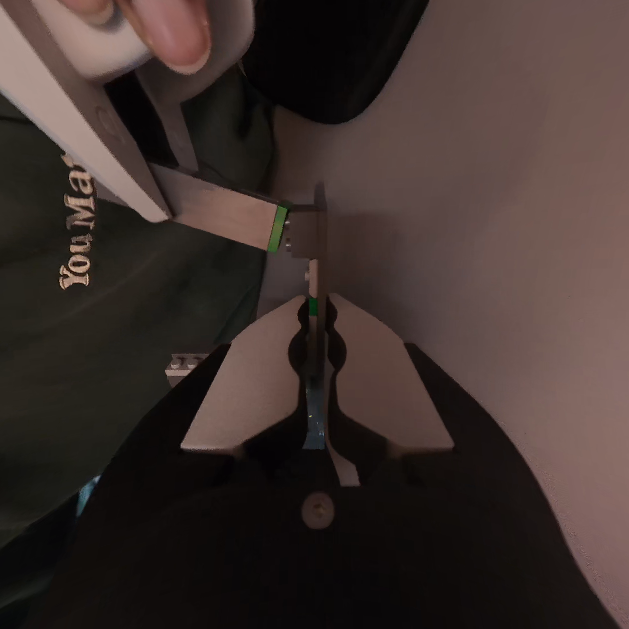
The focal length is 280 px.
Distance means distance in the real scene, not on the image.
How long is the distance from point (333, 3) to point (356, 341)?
0.857ft

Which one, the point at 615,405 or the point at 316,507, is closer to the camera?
the point at 316,507

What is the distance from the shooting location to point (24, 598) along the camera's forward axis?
25.3 cm

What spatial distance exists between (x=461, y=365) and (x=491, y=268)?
2.46 inches

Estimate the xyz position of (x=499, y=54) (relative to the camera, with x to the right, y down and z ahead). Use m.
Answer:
(0.107, -0.150, 0.159)

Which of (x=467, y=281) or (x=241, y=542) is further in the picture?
(x=467, y=281)

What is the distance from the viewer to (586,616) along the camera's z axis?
0.040 metres

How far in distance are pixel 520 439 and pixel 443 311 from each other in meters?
0.085

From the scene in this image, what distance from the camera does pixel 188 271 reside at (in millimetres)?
237

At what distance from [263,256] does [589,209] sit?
0.237m

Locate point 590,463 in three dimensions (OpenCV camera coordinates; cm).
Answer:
(14.0, 7.6, 13.8)

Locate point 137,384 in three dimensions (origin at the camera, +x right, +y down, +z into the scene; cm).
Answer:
(-14.9, 6.0, 23.4)

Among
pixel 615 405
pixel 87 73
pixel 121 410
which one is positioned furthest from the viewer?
pixel 121 410

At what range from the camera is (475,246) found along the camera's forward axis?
0.168m

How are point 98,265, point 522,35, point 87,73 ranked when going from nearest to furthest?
point 87,73, point 522,35, point 98,265

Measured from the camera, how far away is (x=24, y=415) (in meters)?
0.195

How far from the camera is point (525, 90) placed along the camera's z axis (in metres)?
0.152

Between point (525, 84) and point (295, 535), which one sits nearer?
point (295, 535)

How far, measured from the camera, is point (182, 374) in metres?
0.128

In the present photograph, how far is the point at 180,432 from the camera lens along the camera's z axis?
0.067 meters

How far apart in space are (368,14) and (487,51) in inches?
3.37

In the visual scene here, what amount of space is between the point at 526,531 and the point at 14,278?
10.64 inches

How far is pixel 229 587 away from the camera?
0.134 ft
